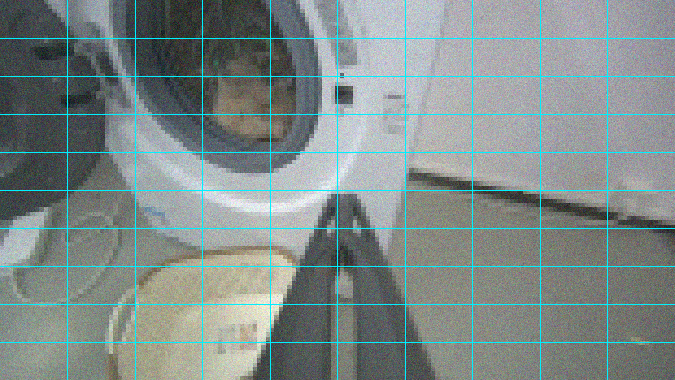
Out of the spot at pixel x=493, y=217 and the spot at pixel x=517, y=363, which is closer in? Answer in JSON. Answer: {"answer": "spot at pixel x=517, y=363"}
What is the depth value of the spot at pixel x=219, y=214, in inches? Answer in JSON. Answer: {"answer_in": 21.0}
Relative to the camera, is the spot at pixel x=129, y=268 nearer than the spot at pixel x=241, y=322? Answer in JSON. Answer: {"answer": false}
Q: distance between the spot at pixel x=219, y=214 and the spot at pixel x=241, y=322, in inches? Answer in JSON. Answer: {"answer_in": 9.5}
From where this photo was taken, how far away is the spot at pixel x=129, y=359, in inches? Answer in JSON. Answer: {"answer_in": 15.8}
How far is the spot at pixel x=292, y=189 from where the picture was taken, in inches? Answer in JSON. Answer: {"answer_in": 17.5}
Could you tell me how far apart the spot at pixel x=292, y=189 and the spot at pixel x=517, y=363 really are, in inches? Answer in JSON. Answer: {"answer_in": 22.8}
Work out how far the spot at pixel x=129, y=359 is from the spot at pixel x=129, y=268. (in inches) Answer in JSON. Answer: {"answer_in": 13.2}
